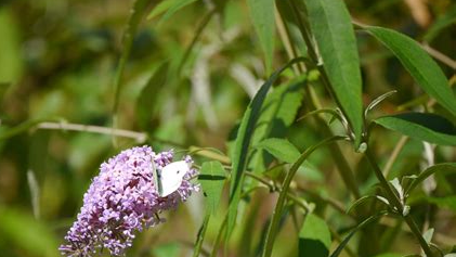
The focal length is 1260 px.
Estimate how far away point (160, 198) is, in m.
0.864
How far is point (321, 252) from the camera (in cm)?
93.8
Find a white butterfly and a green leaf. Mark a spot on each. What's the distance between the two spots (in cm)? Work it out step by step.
White butterfly: pixel (169, 177), depth ~ 85.6 cm
Green leaf: pixel (246, 144), depth ~ 81.4 cm
Offset in the image plane ~ 5.5 cm
Depth offset = 85.6 - 81.4 = 4.2 cm
Distance = sqrt(offset in the image plane**2 + depth offset**2) = sqrt(5.5**2 + 4.2**2) = 6.9 cm
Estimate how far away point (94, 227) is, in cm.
86.1
